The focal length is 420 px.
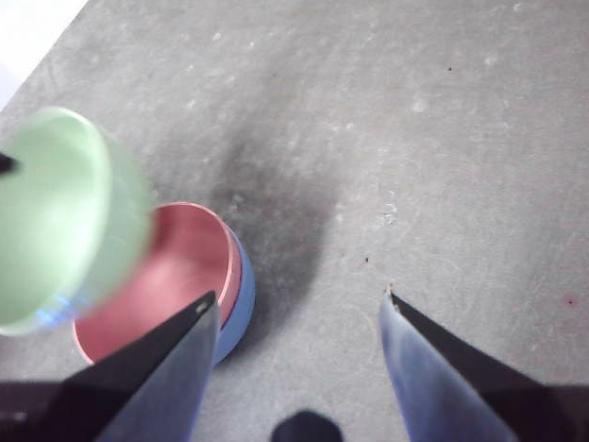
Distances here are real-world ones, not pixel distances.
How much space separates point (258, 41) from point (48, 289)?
0.45m

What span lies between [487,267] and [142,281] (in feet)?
1.03

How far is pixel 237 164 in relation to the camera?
510 millimetres

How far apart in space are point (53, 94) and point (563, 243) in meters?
0.80

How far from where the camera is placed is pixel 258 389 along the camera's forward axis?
1.202 feet

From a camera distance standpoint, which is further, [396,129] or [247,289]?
[396,129]

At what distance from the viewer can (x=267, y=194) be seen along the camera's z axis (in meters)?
0.47

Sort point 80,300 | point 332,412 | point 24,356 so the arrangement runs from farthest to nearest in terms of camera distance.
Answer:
point 24,356 → point 332,412 → point 80,300

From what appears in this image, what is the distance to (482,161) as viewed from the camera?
0.39 meters

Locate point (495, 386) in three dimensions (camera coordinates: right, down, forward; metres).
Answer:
(0.037, 0.030, 0.078)

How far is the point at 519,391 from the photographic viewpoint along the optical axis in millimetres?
66

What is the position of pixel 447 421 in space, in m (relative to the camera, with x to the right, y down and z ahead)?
(0.031, 0.041, 0.087)

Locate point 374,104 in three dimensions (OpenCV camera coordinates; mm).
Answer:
(90, -131, 477)

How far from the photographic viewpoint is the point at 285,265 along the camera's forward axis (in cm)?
41.5

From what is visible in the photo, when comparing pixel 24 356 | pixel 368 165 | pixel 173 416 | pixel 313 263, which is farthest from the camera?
pixel 24 356

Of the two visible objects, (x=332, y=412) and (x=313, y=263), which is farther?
(x=313, y=263)

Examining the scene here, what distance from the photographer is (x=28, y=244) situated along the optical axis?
337 mm

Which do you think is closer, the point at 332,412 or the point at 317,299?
the point at 332,412

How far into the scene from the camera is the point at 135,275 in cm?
41.3

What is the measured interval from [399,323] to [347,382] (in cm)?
25.4

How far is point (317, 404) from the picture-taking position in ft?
1.12

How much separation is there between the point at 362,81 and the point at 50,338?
46.1 cm

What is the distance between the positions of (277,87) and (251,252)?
0.24 metres
